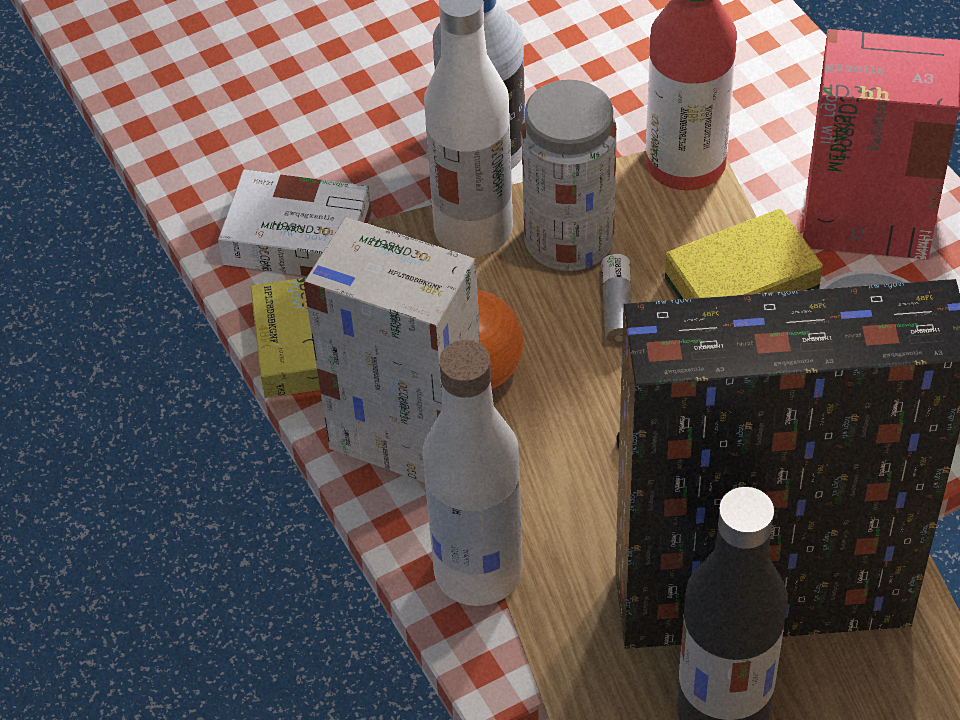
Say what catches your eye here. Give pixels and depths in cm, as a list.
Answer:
- bottle [733, 618]: 125.4 cm
- box [792, 432]: 123.4 cm

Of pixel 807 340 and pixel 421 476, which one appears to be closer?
pixel 807 340

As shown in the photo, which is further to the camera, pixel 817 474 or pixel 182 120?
pixel 182 120

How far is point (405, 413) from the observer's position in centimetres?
144.4

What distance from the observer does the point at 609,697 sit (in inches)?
55.03

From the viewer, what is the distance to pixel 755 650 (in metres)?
1.276

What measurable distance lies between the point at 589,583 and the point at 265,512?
119.0 cm

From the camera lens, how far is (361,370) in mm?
1426

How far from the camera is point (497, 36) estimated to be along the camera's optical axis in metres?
1.577

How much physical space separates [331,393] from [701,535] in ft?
0.953

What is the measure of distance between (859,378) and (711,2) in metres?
0.430

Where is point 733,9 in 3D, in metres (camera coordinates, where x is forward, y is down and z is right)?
(1.777, -0.287, 0.208)

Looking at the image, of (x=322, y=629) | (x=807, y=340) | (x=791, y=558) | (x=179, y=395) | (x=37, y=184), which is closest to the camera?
(x=807, y=340)

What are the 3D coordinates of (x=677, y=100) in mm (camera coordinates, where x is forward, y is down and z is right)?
(1583, -189, 144)

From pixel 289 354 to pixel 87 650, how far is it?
105.0 centimetres

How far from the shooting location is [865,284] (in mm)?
1568

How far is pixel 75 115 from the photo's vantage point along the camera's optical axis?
9.843ft

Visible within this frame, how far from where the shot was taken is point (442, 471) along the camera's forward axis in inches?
52.43
